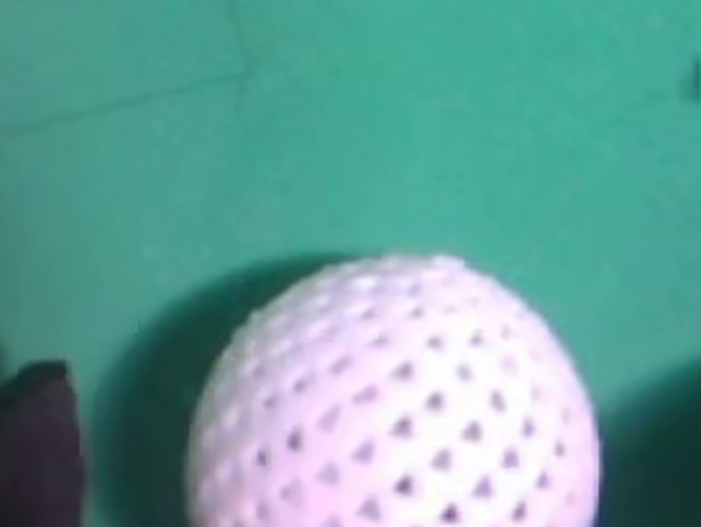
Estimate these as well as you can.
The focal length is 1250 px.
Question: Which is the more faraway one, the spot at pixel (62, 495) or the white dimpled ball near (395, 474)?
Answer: white dimpled ball near (395, 474)

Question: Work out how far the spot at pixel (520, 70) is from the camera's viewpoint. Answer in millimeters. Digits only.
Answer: 136

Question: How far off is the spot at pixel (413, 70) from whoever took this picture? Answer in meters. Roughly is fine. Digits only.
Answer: 0.14

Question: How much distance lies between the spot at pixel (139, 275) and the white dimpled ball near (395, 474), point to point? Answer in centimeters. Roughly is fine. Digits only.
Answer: 5

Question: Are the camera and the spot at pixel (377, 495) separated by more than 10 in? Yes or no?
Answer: No

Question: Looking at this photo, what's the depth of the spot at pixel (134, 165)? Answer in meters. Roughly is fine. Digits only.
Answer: 0.15

